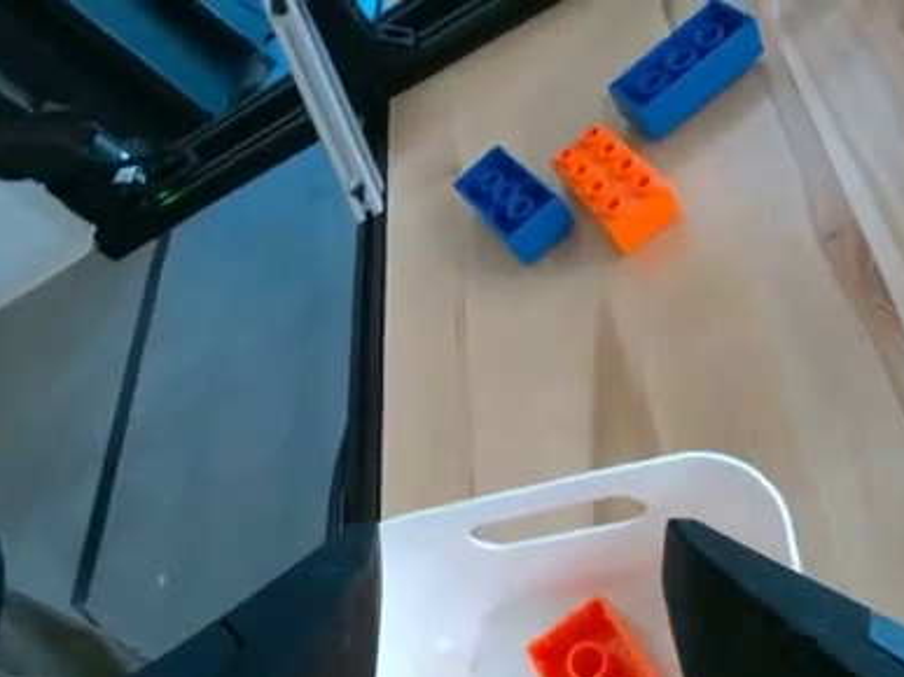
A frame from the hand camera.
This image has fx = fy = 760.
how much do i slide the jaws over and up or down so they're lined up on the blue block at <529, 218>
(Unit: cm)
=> 2.4 right, then 2.1 up
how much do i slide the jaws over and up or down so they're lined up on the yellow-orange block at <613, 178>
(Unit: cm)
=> 6.1 right, then 3.9 up
